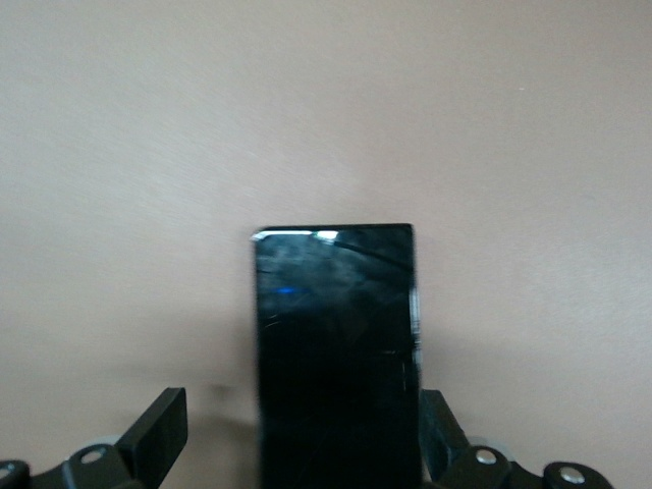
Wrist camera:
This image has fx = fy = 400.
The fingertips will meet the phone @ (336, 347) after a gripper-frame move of 1.3 cm to the right, 2.2 cm up and 0.2 cm back.
